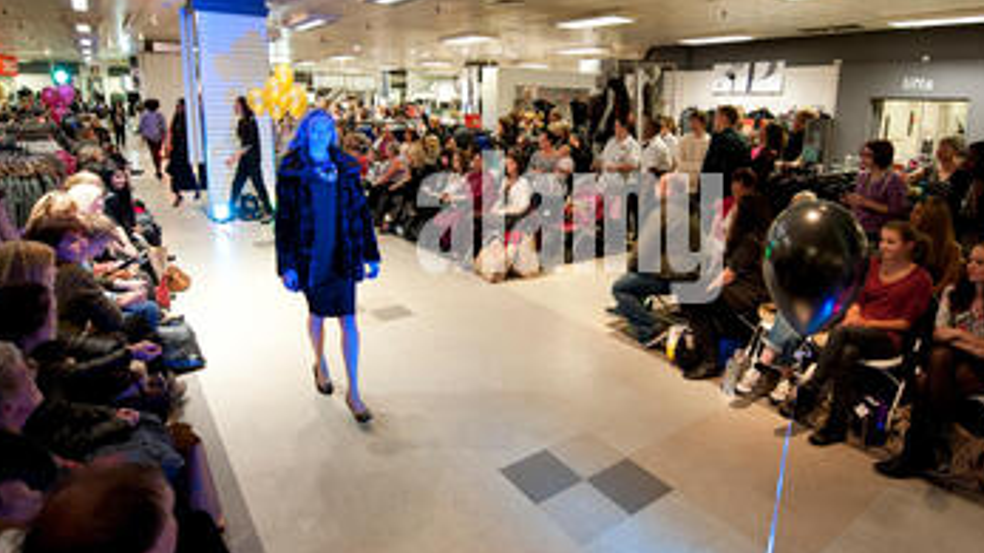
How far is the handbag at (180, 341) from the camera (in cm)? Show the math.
Edge pixels: (168, 316), (188, 373)
Actual size ≈ 35.2 cm
Size in pixels = sqrt((188 - 168)^2 + (373 - 316)^2) = 60 px
Focal length ≈ 610 px
Depth = focal length * actual size / size in pixels = 610 * 35.2 / 60 = 357.9 cm
